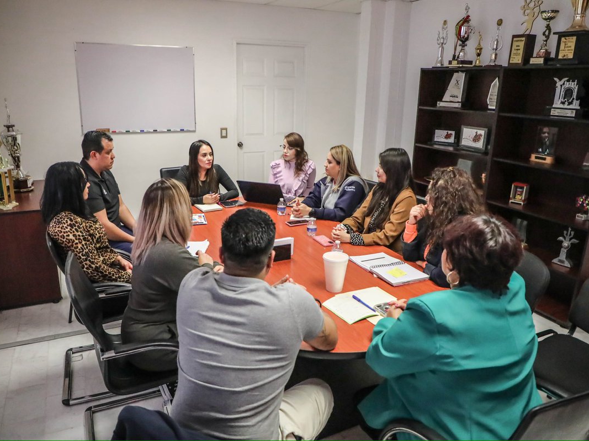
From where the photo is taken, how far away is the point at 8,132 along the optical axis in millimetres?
3425

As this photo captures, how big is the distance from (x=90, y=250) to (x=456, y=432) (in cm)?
196

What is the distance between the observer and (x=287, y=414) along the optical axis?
1.55 metres

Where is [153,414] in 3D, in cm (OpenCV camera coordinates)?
(-35, 48, 105)

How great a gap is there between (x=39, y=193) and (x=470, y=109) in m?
3.88

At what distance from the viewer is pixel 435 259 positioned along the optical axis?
2.19 metres

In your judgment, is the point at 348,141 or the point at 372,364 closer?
the point at 372,364

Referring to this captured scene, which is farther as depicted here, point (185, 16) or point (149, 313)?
point (185, 16)

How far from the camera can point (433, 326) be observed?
1.27 meters

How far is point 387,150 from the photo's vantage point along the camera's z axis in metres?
2.92

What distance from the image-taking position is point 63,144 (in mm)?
4290

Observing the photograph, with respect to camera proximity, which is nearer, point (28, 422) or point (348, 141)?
point (28, 422)

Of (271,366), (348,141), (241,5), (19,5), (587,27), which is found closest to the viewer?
(271,366)

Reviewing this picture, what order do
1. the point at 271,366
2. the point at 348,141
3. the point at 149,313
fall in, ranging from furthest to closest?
the point at 348,141 → the point at 149,313 → the point at 271,366

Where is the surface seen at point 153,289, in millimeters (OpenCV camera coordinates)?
(-582, 285, 1757)

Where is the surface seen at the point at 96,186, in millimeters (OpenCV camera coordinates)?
(-1392, -243, 2996)

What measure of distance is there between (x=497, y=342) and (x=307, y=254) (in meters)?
1.27

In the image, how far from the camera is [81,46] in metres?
4.19

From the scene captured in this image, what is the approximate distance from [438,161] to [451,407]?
12.7ft

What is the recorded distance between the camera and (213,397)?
4.07 feet

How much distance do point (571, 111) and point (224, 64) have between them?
3.38 meters

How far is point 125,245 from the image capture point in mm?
3064

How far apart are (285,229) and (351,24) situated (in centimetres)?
367
